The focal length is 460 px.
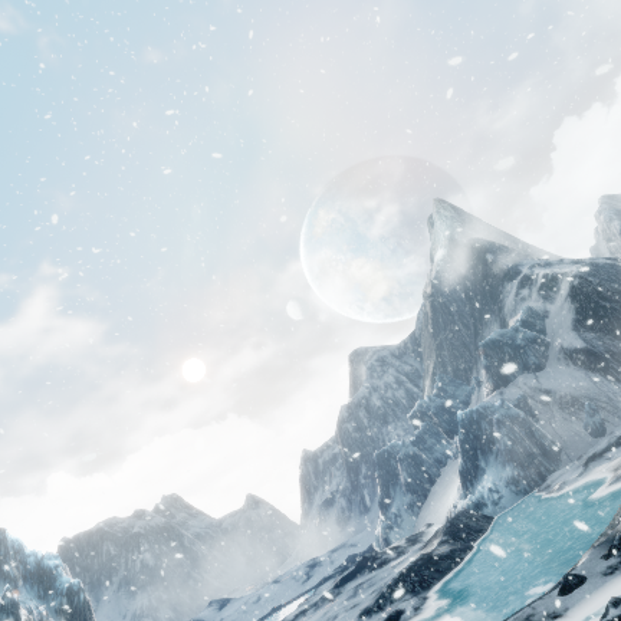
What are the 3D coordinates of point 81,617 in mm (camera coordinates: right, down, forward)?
(-15780, 20603, 32166)

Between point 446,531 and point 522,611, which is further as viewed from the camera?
point 446,531

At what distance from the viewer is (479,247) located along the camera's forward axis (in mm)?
60935

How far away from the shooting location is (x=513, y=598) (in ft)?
51.6

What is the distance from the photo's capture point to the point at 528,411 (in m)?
37.3

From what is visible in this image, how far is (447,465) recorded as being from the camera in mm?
46584

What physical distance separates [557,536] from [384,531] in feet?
86.0

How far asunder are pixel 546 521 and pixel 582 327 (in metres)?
20.9

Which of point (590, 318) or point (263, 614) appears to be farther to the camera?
point (263, 614)

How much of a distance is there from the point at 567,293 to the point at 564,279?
9.47ft

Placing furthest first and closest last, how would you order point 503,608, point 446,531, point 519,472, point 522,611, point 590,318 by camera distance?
point 590,318 → point 519,472 → point 446,531 → point 503,608 → point 522,611

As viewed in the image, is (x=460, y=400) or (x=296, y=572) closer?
(x=460, y=400)

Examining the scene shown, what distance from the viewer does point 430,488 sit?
45151mm

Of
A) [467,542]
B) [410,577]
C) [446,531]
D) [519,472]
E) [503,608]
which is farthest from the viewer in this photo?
[519,472]

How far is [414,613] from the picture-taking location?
19087 millimetres

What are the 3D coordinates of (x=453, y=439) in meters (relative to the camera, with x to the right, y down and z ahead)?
(14.14, 12.69, 50.72)

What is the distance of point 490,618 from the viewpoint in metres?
15.2

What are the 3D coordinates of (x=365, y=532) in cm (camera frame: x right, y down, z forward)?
(691, 2967, 6777)

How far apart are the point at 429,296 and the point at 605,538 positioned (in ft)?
177

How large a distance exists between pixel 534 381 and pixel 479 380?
43.1 ft

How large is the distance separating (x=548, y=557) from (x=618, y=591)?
22.2 feet

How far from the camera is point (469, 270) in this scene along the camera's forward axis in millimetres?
62229

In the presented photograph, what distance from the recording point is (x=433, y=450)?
4904cm
